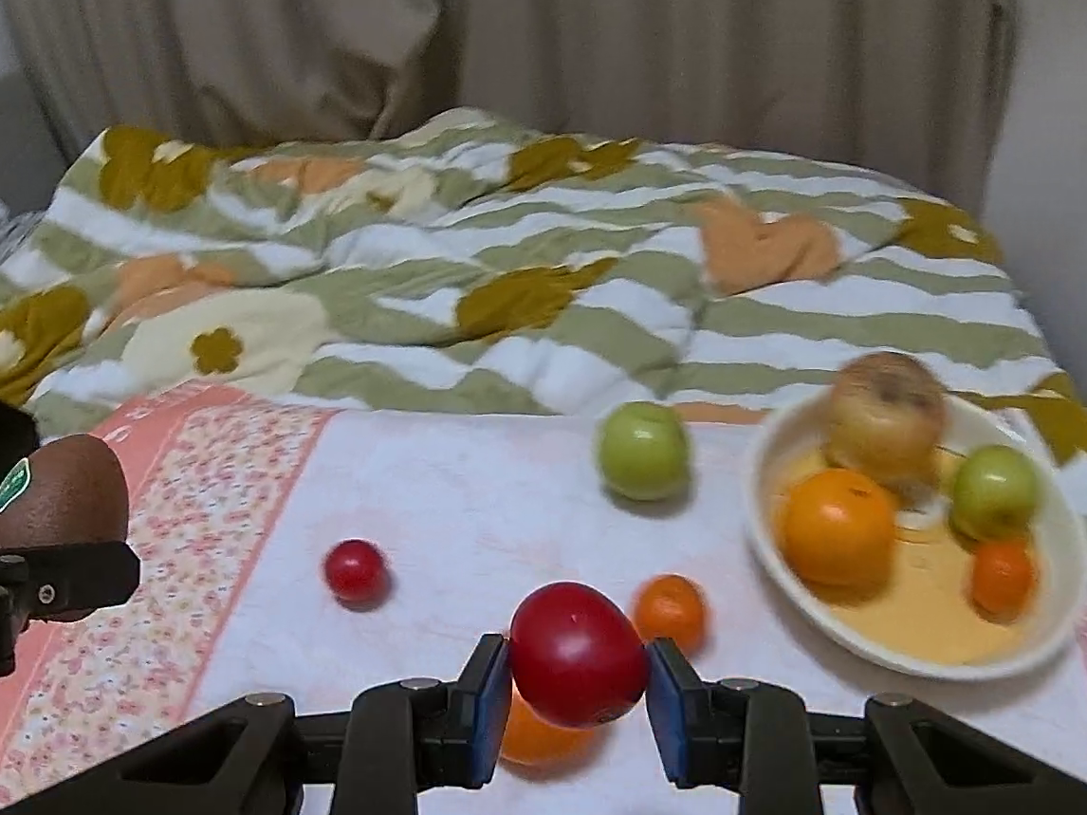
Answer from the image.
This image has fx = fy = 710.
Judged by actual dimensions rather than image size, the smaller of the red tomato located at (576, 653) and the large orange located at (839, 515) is the red tomato.
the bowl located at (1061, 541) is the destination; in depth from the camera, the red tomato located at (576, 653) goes farther
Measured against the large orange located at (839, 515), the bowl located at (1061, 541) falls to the right in the image.
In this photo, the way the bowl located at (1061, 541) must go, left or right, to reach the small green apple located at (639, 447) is left.
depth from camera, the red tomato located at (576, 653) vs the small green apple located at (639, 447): closer
